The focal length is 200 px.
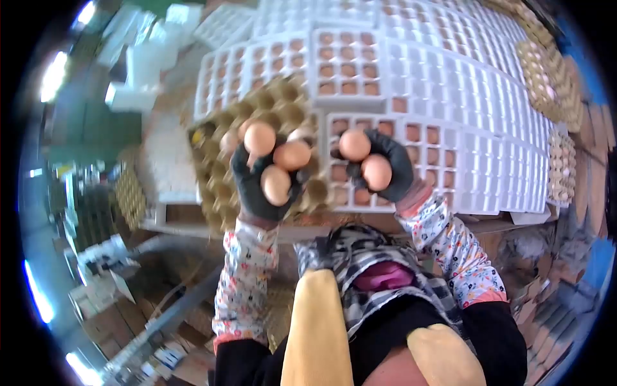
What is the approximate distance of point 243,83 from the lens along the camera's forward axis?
0.45 meters

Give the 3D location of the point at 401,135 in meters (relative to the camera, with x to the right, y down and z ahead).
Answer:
(0.196, -0.151, 0.447)

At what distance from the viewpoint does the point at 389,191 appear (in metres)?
0.28

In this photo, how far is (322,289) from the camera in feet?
0.76

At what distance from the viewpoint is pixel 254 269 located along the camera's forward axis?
27.2 centimetres

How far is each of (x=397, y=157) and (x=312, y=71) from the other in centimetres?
35.9

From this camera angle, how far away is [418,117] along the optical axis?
1.435ft

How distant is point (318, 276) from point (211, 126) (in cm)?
36.8

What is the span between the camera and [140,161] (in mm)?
597

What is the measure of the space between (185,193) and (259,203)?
0.55 meters

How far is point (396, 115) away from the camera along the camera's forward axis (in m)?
0.44

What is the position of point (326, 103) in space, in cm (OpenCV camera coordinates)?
(1.0, -23.2, 45.6)

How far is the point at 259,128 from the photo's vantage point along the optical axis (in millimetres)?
215

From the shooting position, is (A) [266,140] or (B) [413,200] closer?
(A) [266,140]

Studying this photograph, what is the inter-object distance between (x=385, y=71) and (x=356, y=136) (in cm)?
33.3

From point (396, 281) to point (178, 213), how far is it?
99.7 centimetres

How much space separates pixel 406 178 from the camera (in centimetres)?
25.3

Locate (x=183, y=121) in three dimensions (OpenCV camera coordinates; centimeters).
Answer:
(-50.6, -27.1, 55.0)

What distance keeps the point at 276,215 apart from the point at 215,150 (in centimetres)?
22.4
